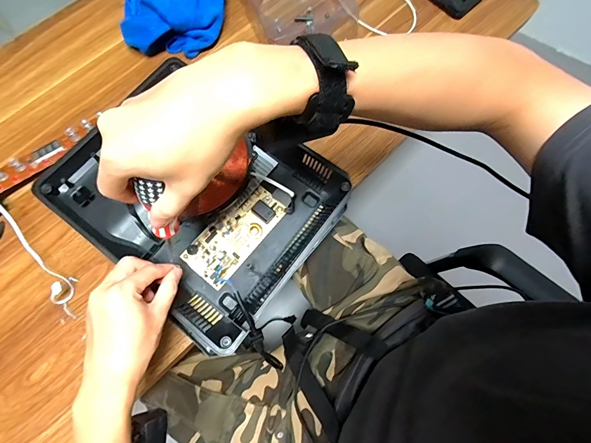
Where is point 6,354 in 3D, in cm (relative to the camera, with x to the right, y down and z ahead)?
(-37.7, 17.4, 44.8)

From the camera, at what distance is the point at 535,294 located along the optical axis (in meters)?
0.549

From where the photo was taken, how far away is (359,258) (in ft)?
2.056

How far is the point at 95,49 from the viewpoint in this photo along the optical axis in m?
0.582

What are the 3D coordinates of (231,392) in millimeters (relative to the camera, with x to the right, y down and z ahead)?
(-109, 291, 582)

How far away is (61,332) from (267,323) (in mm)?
726

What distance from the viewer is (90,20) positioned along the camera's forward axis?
0.593 metres

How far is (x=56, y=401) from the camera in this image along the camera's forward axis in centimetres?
43.5

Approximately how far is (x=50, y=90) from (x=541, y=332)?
2.438 ft

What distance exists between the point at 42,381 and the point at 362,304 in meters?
0.482

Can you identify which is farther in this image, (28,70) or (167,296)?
(28,70)

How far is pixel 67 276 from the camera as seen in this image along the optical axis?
47.3 cm

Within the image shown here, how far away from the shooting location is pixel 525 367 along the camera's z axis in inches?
10.47

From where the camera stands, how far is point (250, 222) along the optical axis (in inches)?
18.18

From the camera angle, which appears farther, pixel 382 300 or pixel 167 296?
pixel 382 300

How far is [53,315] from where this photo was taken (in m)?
0.453

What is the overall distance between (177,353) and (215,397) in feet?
0.562

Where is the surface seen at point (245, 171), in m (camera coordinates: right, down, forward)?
(-0.066, -0.066, 0.443)

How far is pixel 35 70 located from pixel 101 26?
135 millimetres

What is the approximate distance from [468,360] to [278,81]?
1.004 feet

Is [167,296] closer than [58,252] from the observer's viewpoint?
Yes

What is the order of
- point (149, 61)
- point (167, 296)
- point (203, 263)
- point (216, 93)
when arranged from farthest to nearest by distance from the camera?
point (149, 61) > point (203, 263) > point (167, 296) > point (216, 93)

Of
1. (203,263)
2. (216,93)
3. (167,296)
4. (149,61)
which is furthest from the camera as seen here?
(149,61)
